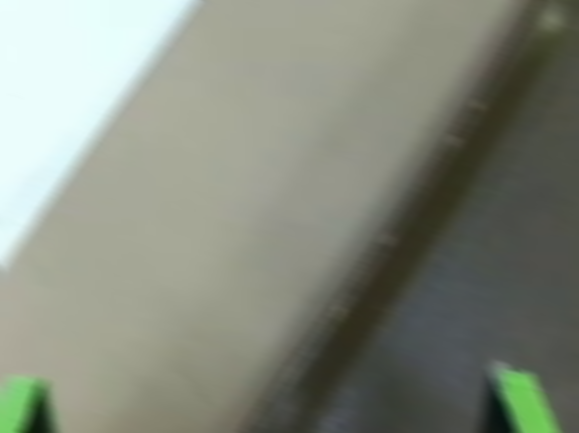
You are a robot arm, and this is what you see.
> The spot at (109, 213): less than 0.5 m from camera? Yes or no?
yes
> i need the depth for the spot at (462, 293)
0.269 m
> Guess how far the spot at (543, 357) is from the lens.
0.268 m
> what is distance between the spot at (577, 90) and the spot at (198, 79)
0.144 m
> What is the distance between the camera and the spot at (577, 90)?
0.285 m
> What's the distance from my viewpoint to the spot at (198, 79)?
0.279 m
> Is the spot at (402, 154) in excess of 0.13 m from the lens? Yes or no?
yes
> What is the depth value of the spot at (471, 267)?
0.271 m
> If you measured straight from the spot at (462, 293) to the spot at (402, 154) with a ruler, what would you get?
0.054 m
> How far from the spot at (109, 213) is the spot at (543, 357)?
0.162 m
